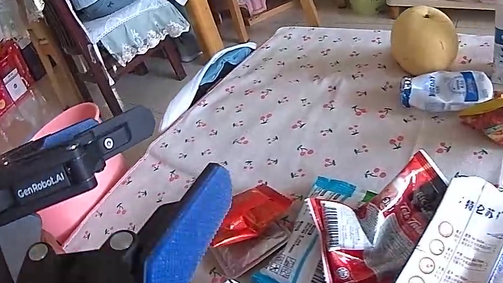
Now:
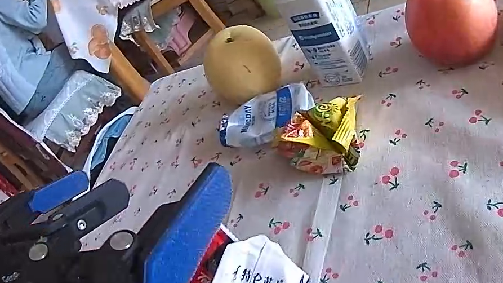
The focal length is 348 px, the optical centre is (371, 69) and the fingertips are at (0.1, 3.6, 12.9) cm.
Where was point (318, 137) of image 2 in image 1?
out of view
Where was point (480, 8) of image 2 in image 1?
out of view
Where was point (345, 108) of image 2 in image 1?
out of view
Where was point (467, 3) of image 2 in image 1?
out of view
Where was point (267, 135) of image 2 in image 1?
[457, 104]
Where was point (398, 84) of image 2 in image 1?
out of view
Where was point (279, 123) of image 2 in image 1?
[468, 98]
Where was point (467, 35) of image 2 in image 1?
out of view
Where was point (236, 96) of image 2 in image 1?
[420, 65]
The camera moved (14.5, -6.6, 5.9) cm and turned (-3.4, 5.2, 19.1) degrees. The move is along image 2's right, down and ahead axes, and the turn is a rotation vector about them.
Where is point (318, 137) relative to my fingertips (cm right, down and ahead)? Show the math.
In image 1: out of view, so can't triangulate
Depth by eye ≈ 23.6 cm
Right of the camera = (x - centre x) × depth / focal length = (318 - 371) × 23.6 / 348 = -3.6 cm
Down from the camera = (y - centre y) × depth / focal length = (137 - 69) × 23.6 / 348 = 4.6 cm
Offset = (right, down, depth) - fingertips = (-3.6, 4.6, 23.6) - (0.1, 3.6, 12.9) = (-3.7, 1.0, 10.7) cm
Would the fingertips close on that exact spot? no
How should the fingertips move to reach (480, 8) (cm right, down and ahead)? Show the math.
In image 1: out of view, so can't triangulate
Depth by eye ≈ 25.7 cm
Right of the camera ≈ 8.4 cm
Down from the camera ≈ -4.7 cm
Offset = (right, down, depth) - fingertips = (8.4, -4.7, 25.7) - (0.1, 3.6, 12.9) = (8.3, -8.3, 12.8) cm
Would the fingertips close on that exact spot? no
